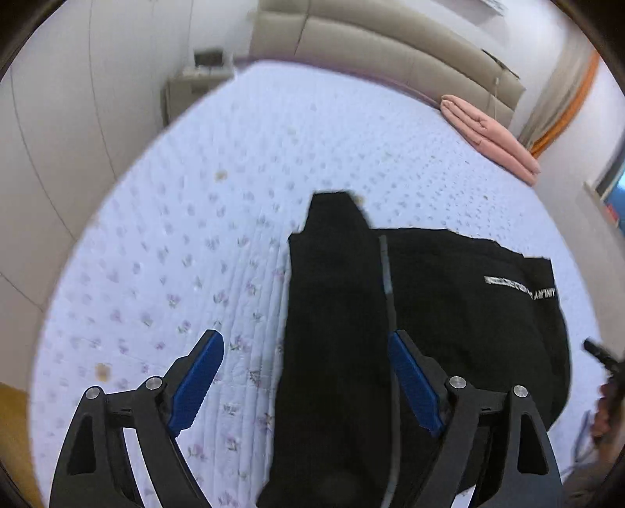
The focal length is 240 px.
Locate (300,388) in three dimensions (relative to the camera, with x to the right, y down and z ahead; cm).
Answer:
(-0.6, 10.8, 19.5)

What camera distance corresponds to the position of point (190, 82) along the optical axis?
1041 mm

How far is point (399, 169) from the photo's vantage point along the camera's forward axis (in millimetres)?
506

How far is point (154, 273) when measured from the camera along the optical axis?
0.254 m

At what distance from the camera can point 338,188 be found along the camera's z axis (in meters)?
0.408

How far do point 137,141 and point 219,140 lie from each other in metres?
1.053

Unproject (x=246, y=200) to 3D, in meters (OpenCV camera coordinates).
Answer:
(-0.092, -0.099, 0.347)

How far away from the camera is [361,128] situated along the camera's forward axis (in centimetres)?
59.5

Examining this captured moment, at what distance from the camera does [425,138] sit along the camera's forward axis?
0.702m

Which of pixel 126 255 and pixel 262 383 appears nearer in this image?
pixel 262 383

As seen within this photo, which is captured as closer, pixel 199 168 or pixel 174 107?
pixel 199 168

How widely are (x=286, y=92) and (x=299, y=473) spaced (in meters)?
0.946

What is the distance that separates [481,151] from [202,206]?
1.226 metres

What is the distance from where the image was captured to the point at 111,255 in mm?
250

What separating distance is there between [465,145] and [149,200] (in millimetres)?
1192

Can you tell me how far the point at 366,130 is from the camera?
595mm

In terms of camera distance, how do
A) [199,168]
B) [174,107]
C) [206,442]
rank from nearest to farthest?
[206,442]
[199,168]
[174,107]

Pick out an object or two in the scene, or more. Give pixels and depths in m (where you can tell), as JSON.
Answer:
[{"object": "beige headboard", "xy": [391, 43]}, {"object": "nightstand", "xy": [195, 86], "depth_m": 1.069}, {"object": "pale blue floral quilt", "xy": [195, 235], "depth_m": 0.297}, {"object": "large black garment", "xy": [449, 313]}, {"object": "folded pink cloth", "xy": [492, 137], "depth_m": 0.797}]
